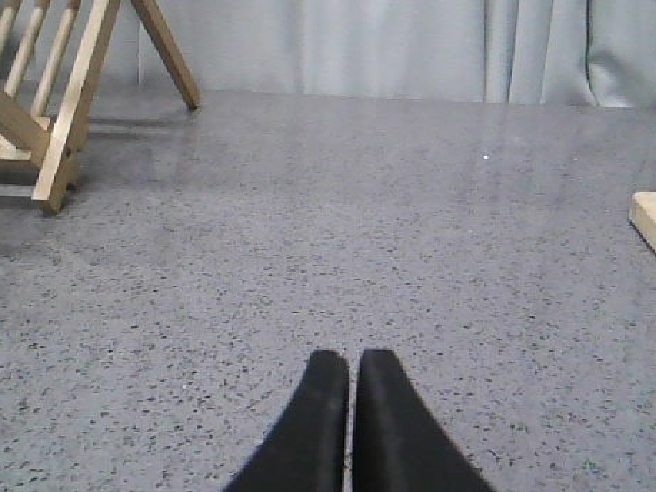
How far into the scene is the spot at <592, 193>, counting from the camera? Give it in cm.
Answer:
48.3
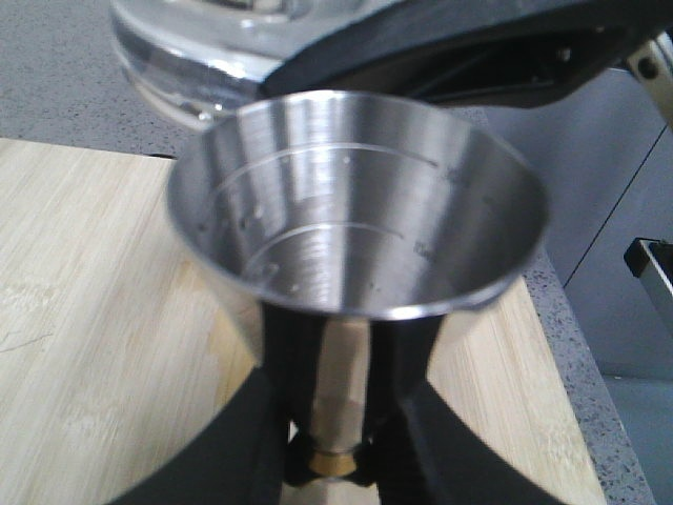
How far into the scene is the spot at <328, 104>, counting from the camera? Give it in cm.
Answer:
8.7
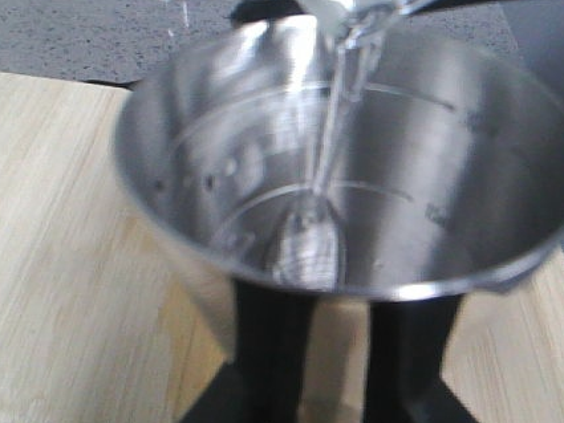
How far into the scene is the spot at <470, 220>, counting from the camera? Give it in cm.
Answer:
12.2
